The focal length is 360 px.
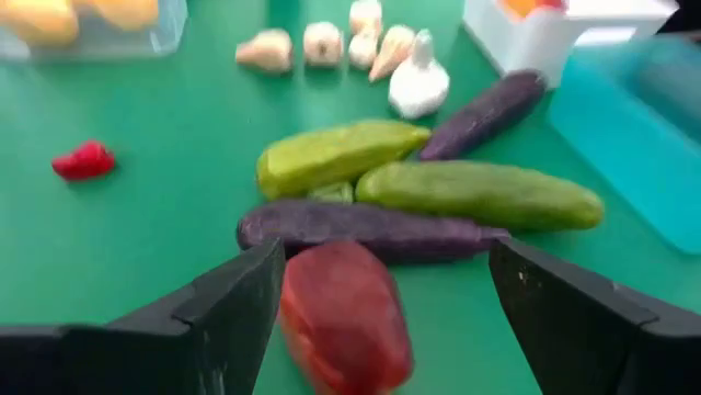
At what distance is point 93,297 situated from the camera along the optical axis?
0.702 ft

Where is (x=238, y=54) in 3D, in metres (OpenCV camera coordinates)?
(-0.124, -0.153, 0.389)

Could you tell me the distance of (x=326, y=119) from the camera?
1.101 ft

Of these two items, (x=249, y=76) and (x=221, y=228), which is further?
(x=249, y=76)

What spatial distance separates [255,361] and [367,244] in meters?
0.13

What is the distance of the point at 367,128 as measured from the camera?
0.27 m

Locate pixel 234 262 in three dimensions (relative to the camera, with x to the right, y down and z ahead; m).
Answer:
(-0.029, 0.016, 0.089)

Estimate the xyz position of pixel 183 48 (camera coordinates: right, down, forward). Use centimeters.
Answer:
(-19.5, -16.9, 41.3)

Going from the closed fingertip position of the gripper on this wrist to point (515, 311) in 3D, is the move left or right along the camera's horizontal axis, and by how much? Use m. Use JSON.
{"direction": "right", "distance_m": 0.032}

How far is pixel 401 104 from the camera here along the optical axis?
1.092ft

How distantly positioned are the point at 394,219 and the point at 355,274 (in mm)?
64

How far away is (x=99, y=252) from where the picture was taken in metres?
0.23

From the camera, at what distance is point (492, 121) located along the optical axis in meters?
0.30

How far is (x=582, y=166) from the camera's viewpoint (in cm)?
30.9

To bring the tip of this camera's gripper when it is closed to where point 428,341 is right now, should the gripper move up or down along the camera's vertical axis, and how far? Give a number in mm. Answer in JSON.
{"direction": "down", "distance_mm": 64}

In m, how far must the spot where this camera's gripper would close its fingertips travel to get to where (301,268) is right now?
0.08

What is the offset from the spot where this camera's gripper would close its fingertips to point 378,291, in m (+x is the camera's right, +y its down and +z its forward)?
(0.001, 0.025, 0.059)

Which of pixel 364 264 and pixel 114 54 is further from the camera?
pixel 114 54

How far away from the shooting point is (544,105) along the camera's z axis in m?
0.36

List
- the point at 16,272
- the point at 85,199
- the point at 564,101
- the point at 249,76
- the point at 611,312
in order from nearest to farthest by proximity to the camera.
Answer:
the point at 611,312 < the point at 16,272 < the point at 85,199 < the point at 564,101 < the point at 249,76

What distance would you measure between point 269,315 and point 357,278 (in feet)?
0.25

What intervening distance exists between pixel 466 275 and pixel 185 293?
0.646ft

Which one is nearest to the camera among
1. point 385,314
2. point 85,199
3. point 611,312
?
point 611,312

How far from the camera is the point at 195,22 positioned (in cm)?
45.9

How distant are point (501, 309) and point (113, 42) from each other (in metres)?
0.46

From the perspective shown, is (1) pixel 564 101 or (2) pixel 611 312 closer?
(2) pixel 611 312

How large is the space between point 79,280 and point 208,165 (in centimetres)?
11.6
